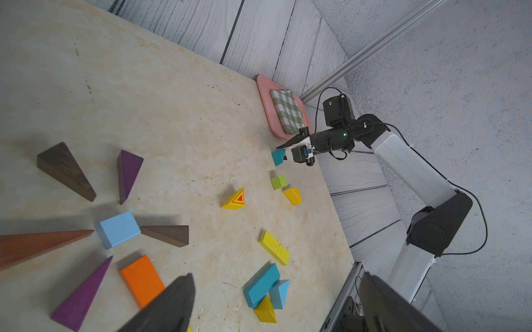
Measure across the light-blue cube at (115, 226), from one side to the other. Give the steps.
Real size ≈ 2.9 cm
Edges: (111, 217), (123, 241)
Size in the image = √((123 - 111)² + (241 - 217)²) = 27 px
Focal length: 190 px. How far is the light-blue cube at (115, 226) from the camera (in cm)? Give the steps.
Depth = focal length × real size / size in the image = 190 × 2.9 / 27 = 20.4 cm
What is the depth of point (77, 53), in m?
0.266
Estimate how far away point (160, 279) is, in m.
0.239
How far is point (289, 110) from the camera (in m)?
0.711
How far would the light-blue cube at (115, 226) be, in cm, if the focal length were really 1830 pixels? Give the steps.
Depth = focal length × real size / size in the image = 1830 × 2.9 / 27 = 196.6 cm
